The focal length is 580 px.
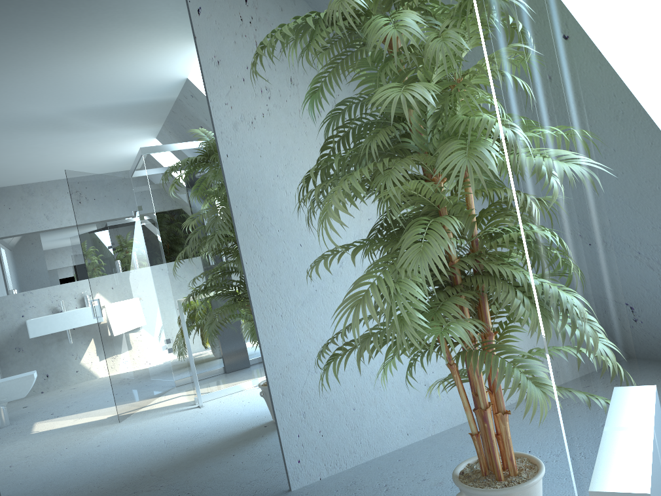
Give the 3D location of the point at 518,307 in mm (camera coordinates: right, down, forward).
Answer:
(506, 161, 1566)

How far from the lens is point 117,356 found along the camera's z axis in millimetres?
2382

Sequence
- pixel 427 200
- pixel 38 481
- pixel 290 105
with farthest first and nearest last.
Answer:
pixel 290 105, pixel 38 481, pixel 427 200

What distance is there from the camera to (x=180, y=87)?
2.57 metres

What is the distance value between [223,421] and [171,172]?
1.11m

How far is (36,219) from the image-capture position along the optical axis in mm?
2299

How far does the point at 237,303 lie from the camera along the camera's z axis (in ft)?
8.53

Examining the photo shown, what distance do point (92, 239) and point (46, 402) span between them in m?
0.66

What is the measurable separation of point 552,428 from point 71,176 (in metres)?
2.40

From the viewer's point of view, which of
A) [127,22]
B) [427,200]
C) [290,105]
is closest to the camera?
[427,200]

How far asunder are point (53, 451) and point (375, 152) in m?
1.70

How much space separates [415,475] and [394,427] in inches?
14.1

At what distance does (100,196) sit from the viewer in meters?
2.40

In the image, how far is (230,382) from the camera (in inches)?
101

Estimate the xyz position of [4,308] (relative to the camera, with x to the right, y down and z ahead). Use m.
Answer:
(-1.25, 0.23, 2.23)

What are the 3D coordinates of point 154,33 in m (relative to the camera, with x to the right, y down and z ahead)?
(-0.77, -0.94, 2.54)

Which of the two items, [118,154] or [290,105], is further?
[290,105]

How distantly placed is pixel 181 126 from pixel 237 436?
4.55ft

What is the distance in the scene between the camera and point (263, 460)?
260cm

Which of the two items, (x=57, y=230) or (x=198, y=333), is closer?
(x=57, y=230)

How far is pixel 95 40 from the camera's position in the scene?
2.44 meters

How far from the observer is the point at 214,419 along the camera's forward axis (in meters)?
2.52
